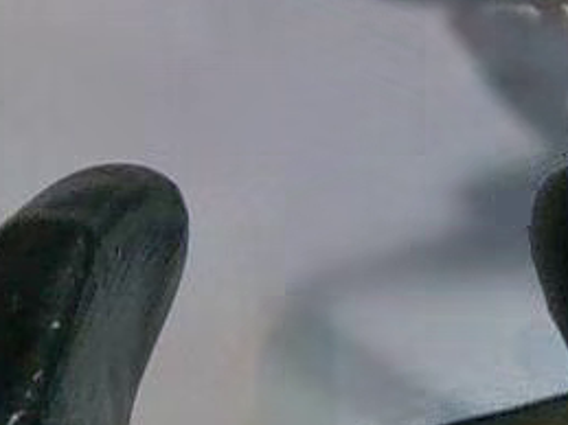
### I need to know: is the spot at (501,20) nearer the camera than the spot at (31,318) is?
no

### I need to know: is the spot at (174,136) nearer the camera than the spot at (468,66) is?
yes

### I need to know: is the spot at (422,49) nearer the camera than the spot at (143,263) is?
no

### At what distance from the camera does the spot at (319,191) appear?
21.4 cm

### What's the spatial distance between the spot at (31,318) and the spot at (319,191)?
15.0 cm

